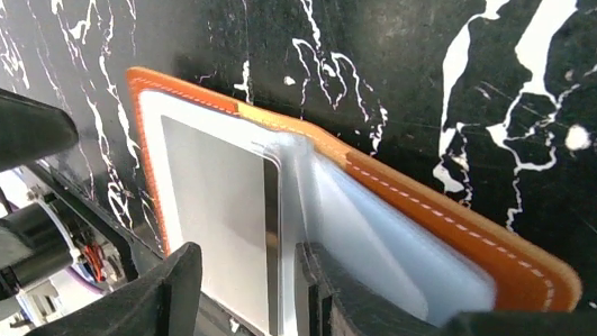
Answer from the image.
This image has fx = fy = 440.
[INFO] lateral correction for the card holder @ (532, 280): 6.1 cm to the right
